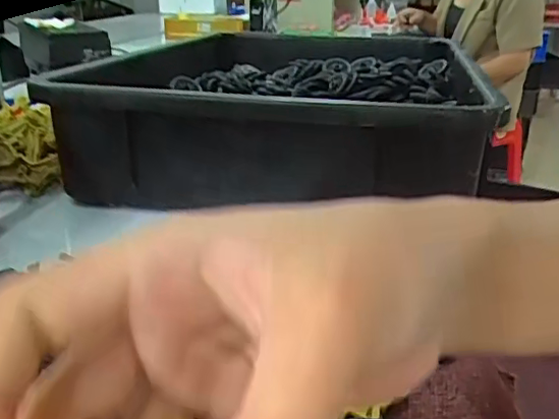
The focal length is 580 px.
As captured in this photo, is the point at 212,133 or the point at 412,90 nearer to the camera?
the point at 212,133

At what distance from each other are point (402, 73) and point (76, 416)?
1.907 ft

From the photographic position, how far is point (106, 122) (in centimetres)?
43.7

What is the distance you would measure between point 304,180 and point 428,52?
445 mm

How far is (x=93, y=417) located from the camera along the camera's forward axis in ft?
0.444

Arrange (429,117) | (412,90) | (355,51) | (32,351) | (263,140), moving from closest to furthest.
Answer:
(32,351) < (429,117) < (263,140) < (412,90) < (355,51)

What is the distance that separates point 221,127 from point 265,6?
141.7cm

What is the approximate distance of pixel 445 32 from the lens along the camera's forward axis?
70.53 inches

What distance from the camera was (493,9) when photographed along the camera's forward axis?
1.593 meters

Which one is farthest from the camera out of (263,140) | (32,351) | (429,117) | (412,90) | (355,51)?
(355,51)

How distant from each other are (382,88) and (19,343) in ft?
1.846

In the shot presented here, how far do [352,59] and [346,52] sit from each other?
21mm

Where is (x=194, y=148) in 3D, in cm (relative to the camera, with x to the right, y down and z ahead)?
(-6.4, -4.6, 44.1)

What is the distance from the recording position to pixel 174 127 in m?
0.431

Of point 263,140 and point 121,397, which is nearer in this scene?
point 121,397

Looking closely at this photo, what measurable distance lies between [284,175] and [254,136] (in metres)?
0.040

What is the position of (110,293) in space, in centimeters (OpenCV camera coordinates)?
(-3.8, 1.9, 13.1)

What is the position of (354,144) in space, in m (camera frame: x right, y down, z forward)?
(0.052, -0.045, 0.400)

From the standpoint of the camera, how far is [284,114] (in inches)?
15.67

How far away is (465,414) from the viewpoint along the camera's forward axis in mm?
252

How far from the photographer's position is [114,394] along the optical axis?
139 mm

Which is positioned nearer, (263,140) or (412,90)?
(263,140)

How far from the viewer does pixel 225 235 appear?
0.140m
